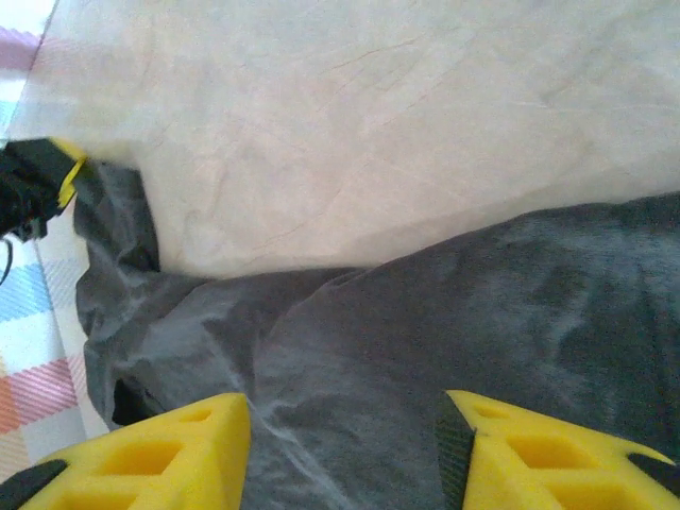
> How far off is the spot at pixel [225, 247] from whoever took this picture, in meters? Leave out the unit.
0.299
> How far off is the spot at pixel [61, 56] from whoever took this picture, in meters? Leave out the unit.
0.457
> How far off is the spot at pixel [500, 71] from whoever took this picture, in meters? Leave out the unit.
0.153
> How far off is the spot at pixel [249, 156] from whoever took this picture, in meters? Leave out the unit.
0.263
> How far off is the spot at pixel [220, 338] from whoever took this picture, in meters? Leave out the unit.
0.315
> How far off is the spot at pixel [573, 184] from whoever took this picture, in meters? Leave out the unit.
0.144
